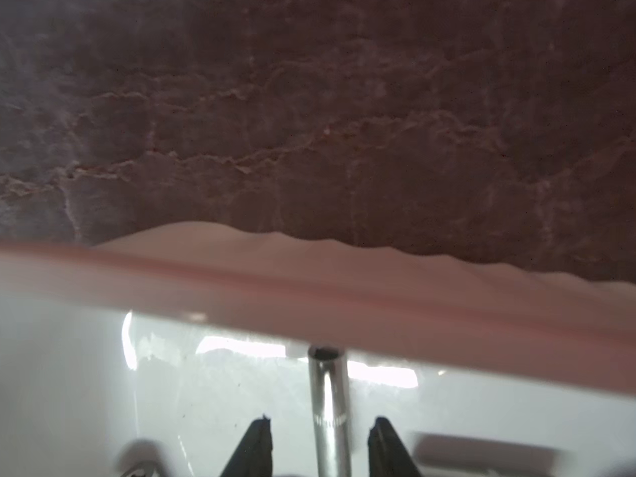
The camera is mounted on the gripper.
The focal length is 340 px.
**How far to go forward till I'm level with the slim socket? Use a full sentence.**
Depth-wise, along the approach, the slim socket lies in front of the fingers by 1.2 cm.

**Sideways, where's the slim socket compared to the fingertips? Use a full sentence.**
The side offset from the fingertips to the slim socket works out to 0.4 cm right.

